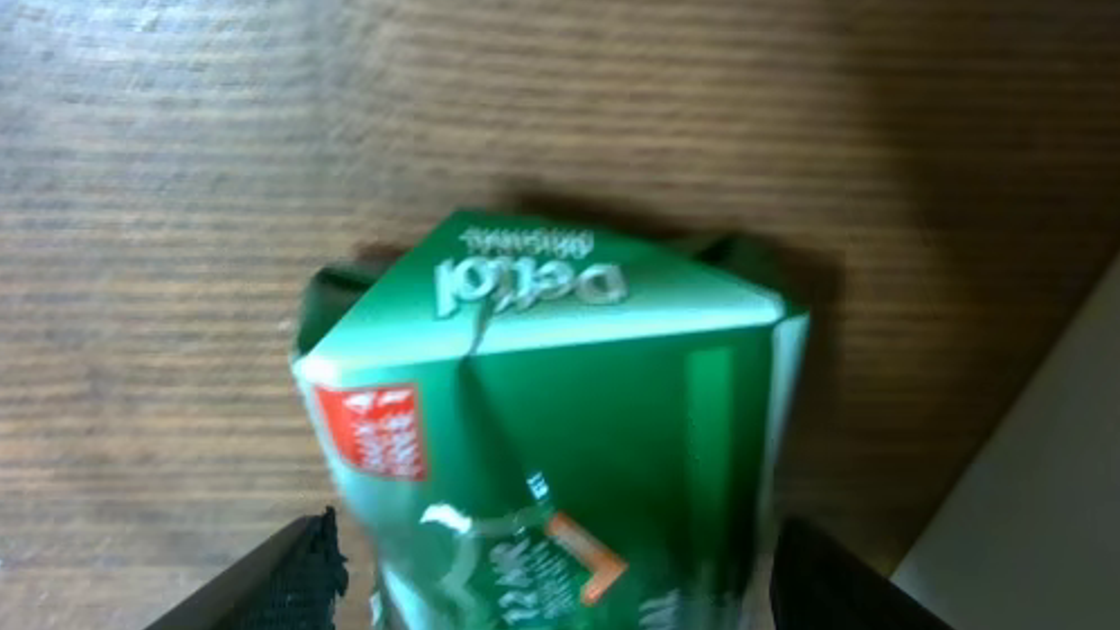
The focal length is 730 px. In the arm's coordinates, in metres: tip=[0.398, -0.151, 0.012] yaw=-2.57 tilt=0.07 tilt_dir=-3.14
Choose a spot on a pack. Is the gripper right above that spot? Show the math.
Pack: pixel (558, 428)
Where the gripper would land: (552, 552)
Gap right in the picture ~ 0.000 m
Gap up in the picture ~ 0.025 m
Picture right, in the arm's axes = (cos(yaw), sin(yaw)) = (cos(-2.57), sin(-2.57)) = (-0.841, -0.541)
Picture up, in the arm's axes = (-sin(yaw), cos(yaw)) = (0.541, -0.841)
Move = gap right * picture right + gap up * picture up = 0.000 * (-0.841, -0.541) + 0.025 * (0.541, -0.841) = (0.014, -0.021) m
Goal = tip + move = (0.398, -0.151) + (0.014, -0.021) = (0.412, -0.172) m
Distance to move = sqrt(0.014**2 + (-0.021)**2) = 0.025 m
Lined up (within 0.02 m)? 0.025 >= 0.02, so no
